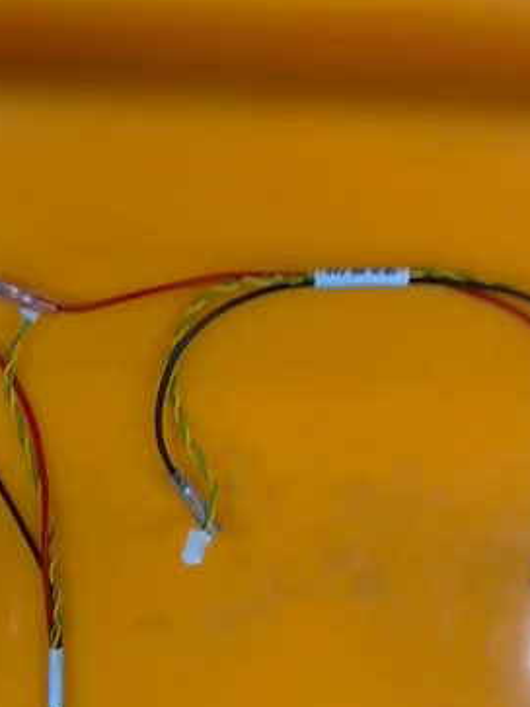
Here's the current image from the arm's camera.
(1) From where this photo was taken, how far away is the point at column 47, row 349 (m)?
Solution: around 0.201 meters
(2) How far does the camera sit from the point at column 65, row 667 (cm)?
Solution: around 23.3 centimeters
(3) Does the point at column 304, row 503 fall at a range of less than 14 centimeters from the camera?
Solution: nope
